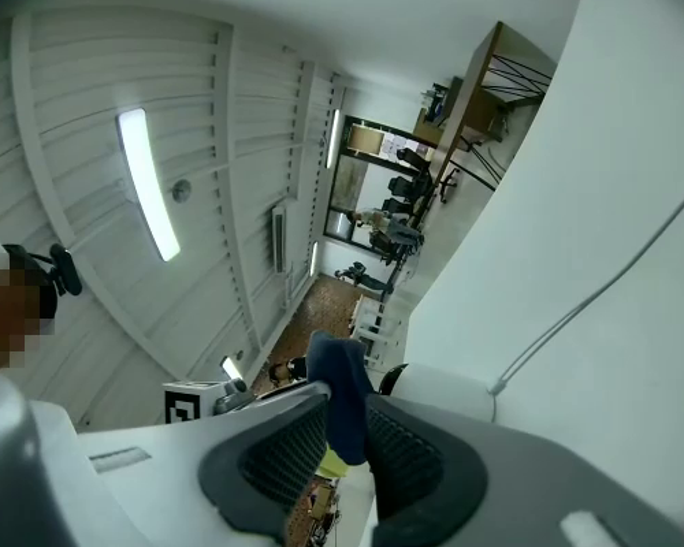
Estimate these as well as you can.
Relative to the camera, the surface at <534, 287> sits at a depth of seventeen centimetres.
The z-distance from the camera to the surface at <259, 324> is four hundred thirty-three centimetres.
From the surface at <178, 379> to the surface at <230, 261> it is one hundred eighty-four centimetres.
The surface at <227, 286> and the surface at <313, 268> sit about two hundred thirty-three centimetres from each other.
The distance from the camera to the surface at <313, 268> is five hundred fourteen centimetres.
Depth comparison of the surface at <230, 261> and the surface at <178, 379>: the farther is the surface at <230, 261>.
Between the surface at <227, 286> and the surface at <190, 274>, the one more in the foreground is the surface at <190, 274>.
